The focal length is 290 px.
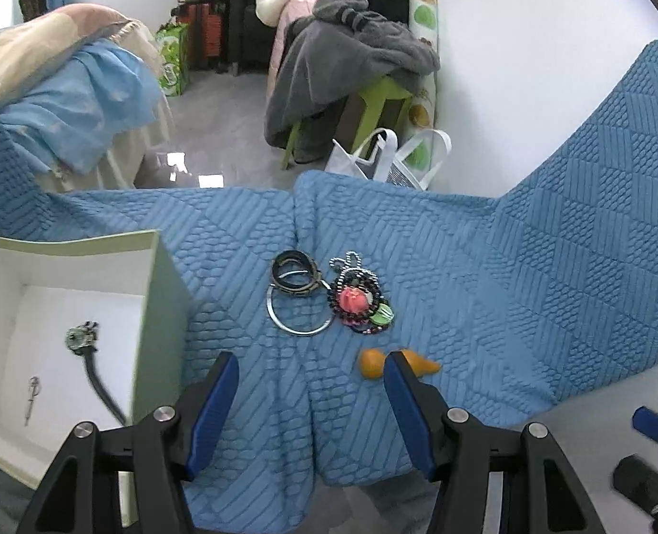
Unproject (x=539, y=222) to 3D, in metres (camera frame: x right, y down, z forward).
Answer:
(0.325, -0.073, 0.362)

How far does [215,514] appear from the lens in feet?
0.529

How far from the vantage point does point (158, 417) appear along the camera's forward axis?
0.215 feet

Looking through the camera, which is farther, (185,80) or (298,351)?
(185,80)

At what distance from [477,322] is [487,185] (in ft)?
1.402

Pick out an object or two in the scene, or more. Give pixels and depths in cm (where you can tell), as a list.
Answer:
- pale green open box (157, 301): 15.8 cm
- black cord (83, 342)
- white bag (385, 156): 48.8 cm
- blue quilted cloth (481, 263): 38.3 cm
- pink flower (354, 299): 26.8 cm
- silver bangle (300, 313)

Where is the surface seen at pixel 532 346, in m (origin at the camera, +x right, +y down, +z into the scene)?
(0.296, 0.109, 0.336)

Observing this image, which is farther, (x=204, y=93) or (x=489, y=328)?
(x=204, y=93)

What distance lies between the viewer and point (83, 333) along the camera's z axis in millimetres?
202

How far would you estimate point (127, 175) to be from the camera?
595 mm

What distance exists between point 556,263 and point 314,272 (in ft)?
1.179

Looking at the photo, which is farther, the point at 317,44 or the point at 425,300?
the point at 317,44

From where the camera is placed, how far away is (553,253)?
0.345 m

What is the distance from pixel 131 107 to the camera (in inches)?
17.31

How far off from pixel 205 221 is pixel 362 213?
183 mm

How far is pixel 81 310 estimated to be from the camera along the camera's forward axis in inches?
8.44

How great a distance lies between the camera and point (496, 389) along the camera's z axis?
288 mm

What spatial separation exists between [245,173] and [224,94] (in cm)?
59.9
